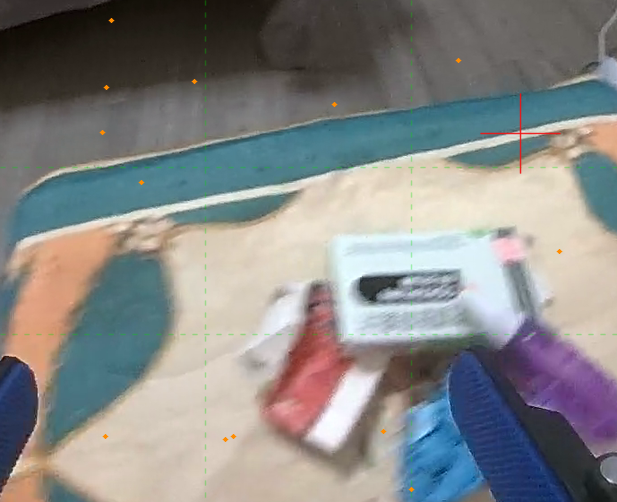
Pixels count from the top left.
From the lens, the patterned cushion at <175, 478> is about 279 millimetres away.
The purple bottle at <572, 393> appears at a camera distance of 267 millimetres.
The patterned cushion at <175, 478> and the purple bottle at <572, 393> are 219 millimetres apart.
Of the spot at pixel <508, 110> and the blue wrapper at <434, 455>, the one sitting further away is the spot at pixel <508, 110>.
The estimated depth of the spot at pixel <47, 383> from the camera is 307 millimetres.
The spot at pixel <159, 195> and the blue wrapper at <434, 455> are 248 millimetres apart.
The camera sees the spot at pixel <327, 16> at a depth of 887 millimetres.
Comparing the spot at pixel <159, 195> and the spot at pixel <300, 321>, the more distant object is the spot at pixel <159, 195>.
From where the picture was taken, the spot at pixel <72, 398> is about 303 millimetres away.
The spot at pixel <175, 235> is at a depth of 361 millimetres.
